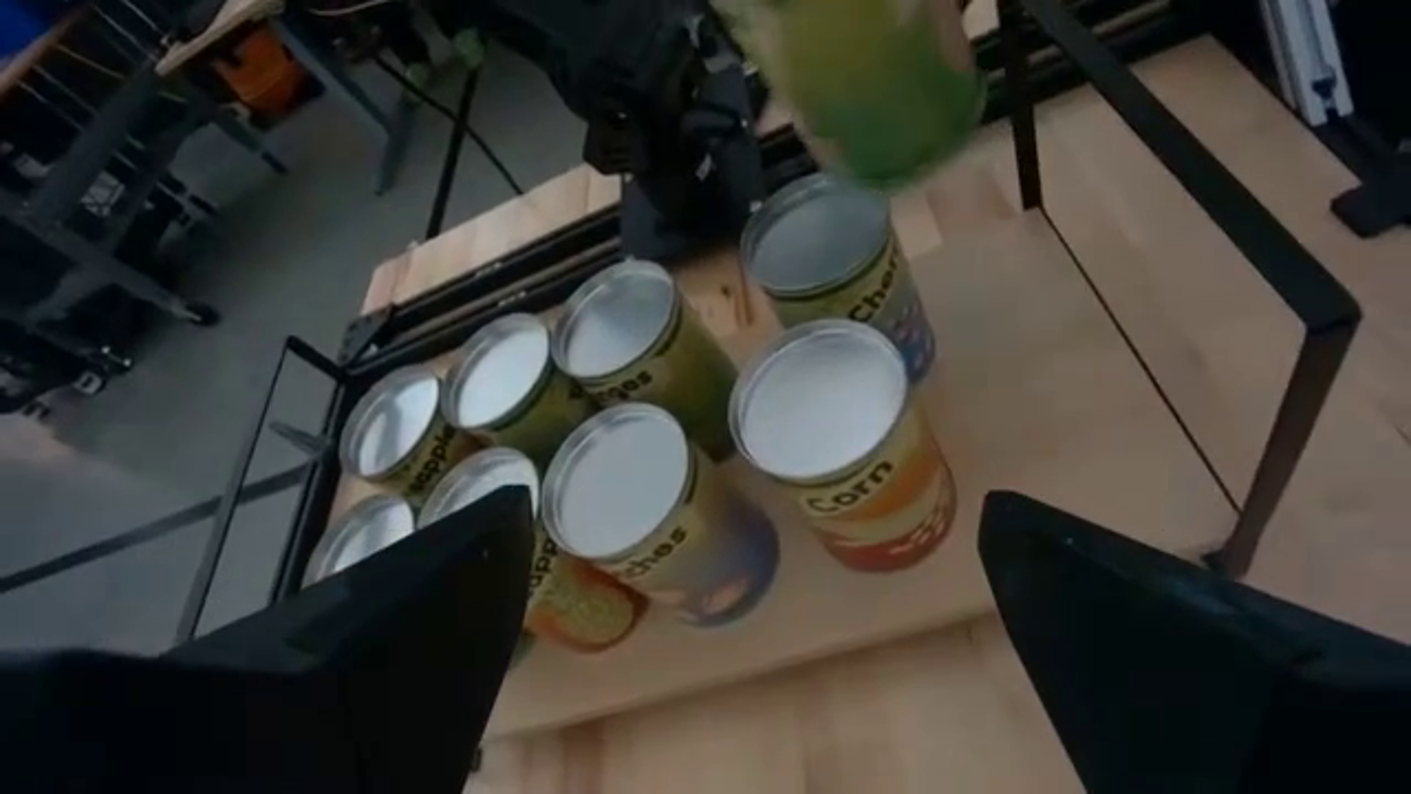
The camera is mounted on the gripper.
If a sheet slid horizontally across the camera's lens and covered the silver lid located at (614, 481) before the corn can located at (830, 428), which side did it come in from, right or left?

left

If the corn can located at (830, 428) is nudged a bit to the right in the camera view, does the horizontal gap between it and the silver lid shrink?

no

